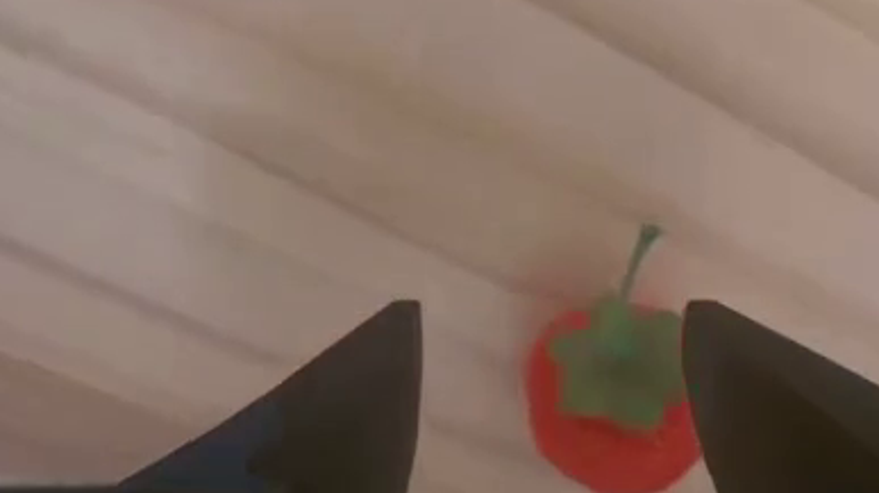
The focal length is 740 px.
**Is the gripper currently to the right of the small red toy tomato seen at (614, 430), so that it must move left? Write 1 for yes and 0 for no.**
0

**How far forward must the end effector still travel before its fingertips draw even with the small red toy tomato seen at (614, 430)?**
Along where the gripper points, the separation between its tips and the small red toy tomato seen at (614, 430) is 1.7 centimeters.

**How much up or down, in tool terms, separates the jaws' aim from the small red toy tomato seen at (614, 430)?**
Looking through the wrist camera, the vertical separation between the gripper's forward line and the small red toy tomato seen at (614, 430) is 3.3 centimeters down.

